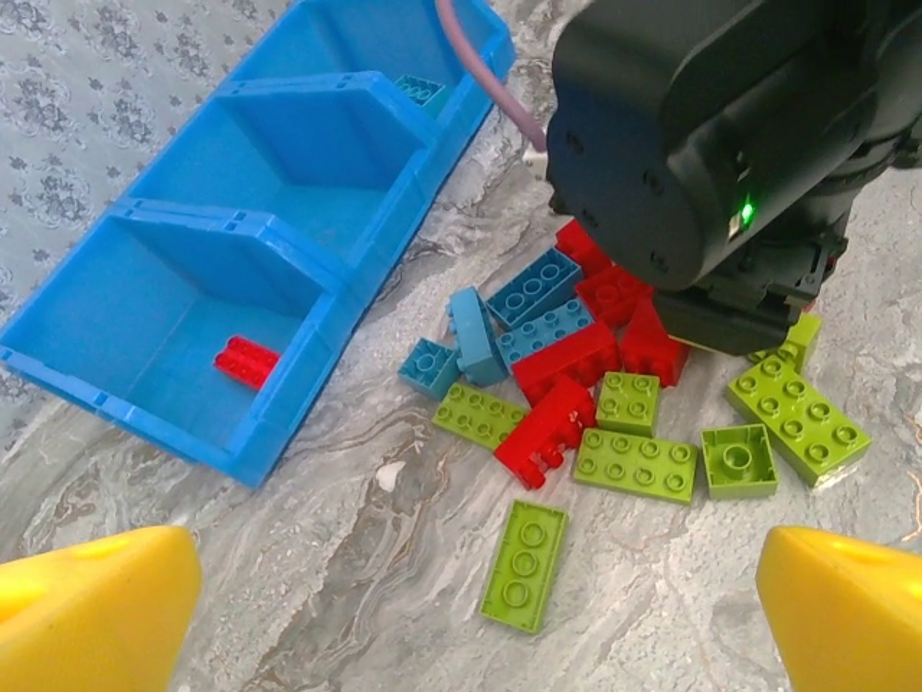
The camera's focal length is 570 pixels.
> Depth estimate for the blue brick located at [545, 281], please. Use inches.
15.4in.
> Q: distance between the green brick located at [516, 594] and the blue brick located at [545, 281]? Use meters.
0.201m.
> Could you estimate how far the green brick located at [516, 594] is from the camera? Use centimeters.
29.8cm.
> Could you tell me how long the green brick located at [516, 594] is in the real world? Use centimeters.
6.4cm.
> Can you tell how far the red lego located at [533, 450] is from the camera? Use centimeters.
31.5cm.
